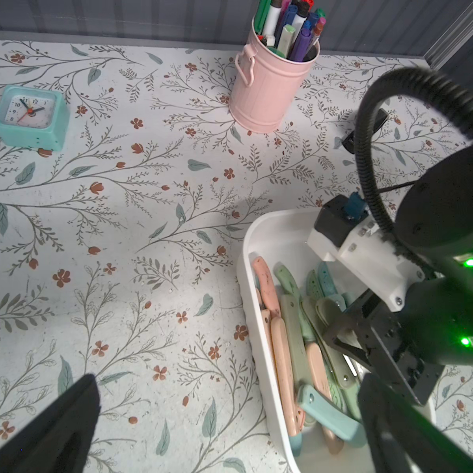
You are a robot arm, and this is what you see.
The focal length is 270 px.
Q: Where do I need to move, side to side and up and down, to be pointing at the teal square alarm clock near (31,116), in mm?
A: 222mm left, 67mm up
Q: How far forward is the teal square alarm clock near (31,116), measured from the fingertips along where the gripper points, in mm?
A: around 262mm
